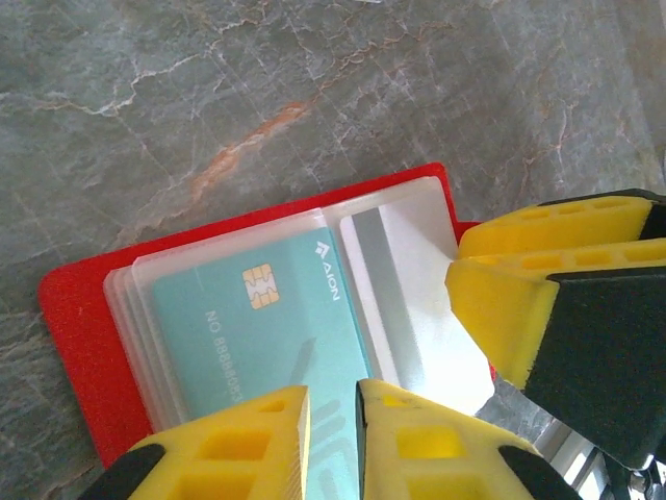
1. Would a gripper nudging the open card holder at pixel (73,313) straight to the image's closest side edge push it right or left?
Left
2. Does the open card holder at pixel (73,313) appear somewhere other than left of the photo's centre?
No
